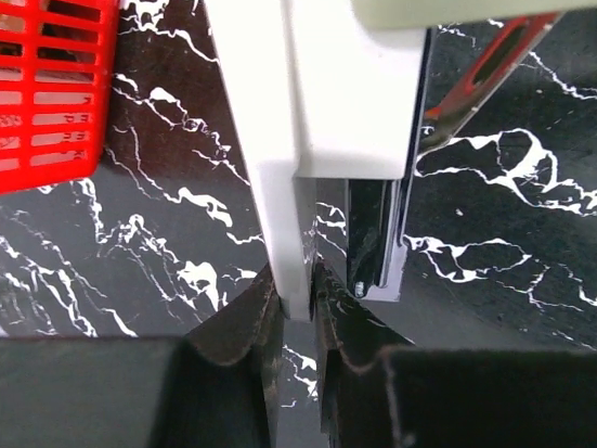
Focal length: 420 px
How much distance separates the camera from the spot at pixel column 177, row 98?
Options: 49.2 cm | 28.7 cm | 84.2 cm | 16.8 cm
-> 28.7 cm
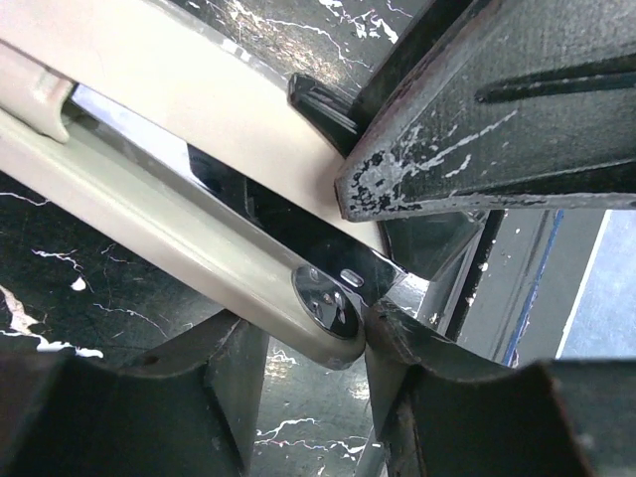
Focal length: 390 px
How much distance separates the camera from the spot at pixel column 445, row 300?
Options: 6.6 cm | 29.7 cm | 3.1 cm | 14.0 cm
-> 29.7 cm
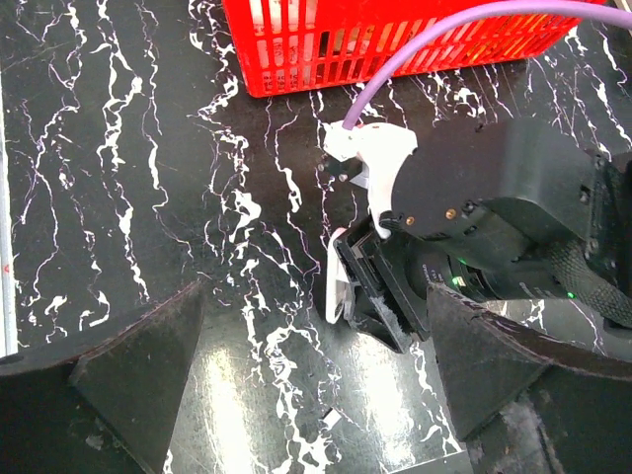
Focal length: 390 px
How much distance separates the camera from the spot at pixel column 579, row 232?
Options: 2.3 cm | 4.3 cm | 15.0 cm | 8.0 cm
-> 15.0 cm
